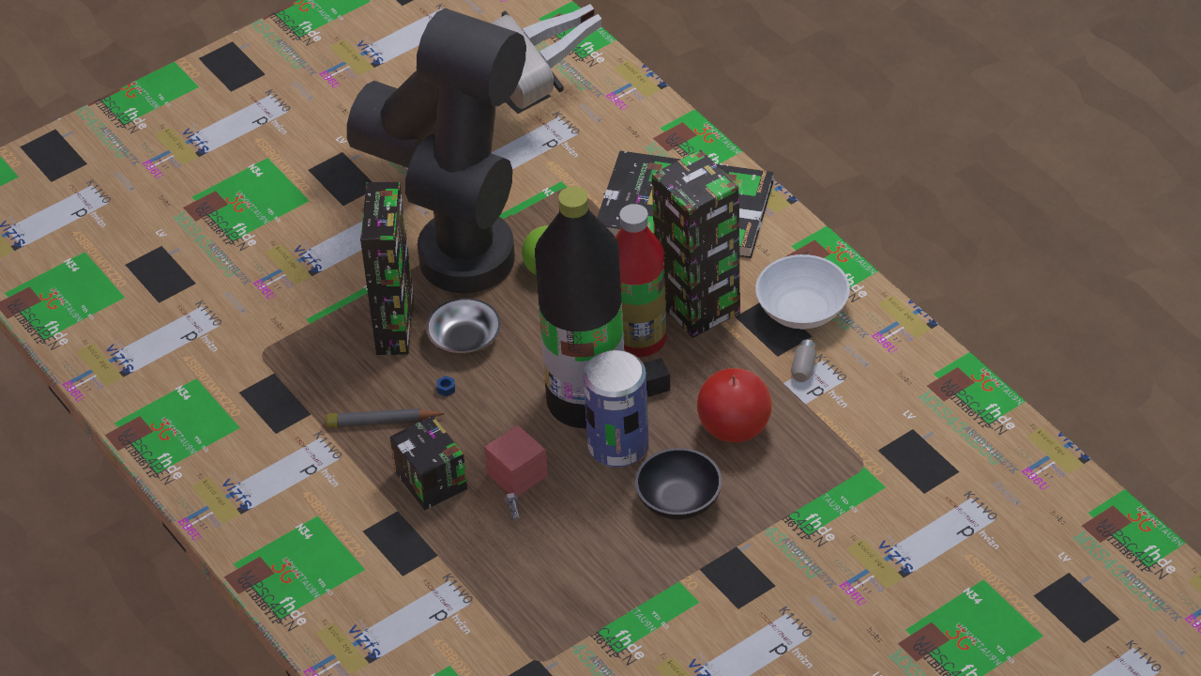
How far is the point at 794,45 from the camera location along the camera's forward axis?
4.795 metres

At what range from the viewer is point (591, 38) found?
12.434ft

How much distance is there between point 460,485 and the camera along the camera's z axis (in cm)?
330.0

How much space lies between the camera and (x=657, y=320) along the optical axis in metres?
3.399

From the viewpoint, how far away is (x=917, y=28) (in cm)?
481.0

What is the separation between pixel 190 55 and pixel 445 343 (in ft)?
1.951

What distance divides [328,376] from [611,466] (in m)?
0.345

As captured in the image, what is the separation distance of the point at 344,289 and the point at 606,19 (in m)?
1.438

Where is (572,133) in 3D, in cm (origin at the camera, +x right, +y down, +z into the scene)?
(-3.3, -24.3, 367.8)

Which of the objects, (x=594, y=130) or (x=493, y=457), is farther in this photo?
(x=594, y=130)

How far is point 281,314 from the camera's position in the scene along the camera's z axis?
3.497 m

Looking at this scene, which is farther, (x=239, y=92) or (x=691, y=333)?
(x=239, y=92)

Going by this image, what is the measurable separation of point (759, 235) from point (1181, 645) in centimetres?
72.3

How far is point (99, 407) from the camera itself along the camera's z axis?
11.198 ft

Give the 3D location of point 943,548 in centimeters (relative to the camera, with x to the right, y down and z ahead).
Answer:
(35.8, 22.0, 323.1)

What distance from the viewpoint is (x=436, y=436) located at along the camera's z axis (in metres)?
3.285

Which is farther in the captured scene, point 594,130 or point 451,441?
point 594,130
